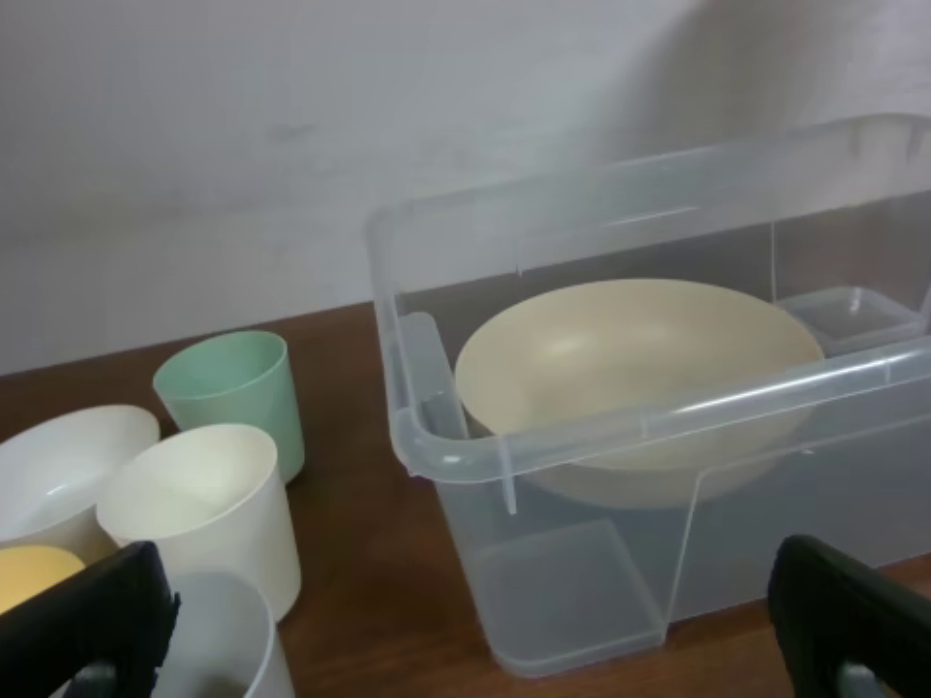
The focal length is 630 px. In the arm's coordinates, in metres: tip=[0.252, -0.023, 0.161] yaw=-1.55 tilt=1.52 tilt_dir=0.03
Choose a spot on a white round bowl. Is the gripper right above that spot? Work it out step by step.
White round bowl: at (20, 497)
Where the gripper would land: below the image
Offset right in the image ~ -0.315 m
Offset up in the image ~ 0.236 m
Image right, in the arm's axes = (cos(yaw), sin(yaw)) = (cos(-1.55), sin(-1.55)) = (0.021, -1.000)
Image up, in the arm's axes = (-sin(yaw), cos(yaw)) = (1.000, 0.021)
Move = offset right * image right + offset up * image up = -0.315 * (0.021, -1.000) + 0.236 * (1.000, 0.021) = (0.229, 0.320) m
Target = tip + move = (0.252, -0.023) + (0.229, 0.320) = (0.481, 0.297) m
Length of the move = sqrt(0.229**2 + 0.320**2) = 0.393 m
Lined up (within 0.02 m)? 0.393 >= 0.02, so no
